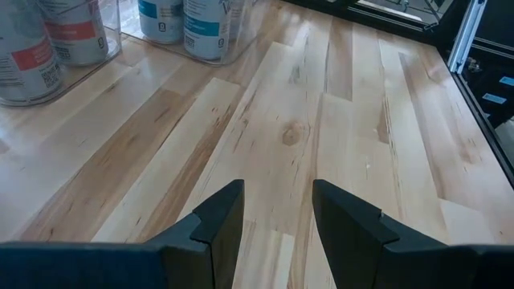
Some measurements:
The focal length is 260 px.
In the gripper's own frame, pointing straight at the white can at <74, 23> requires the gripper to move up.
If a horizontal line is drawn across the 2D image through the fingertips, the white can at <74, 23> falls above it.
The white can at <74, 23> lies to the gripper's left.
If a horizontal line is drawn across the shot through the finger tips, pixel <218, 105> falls above it.
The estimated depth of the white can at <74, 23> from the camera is 251mm.
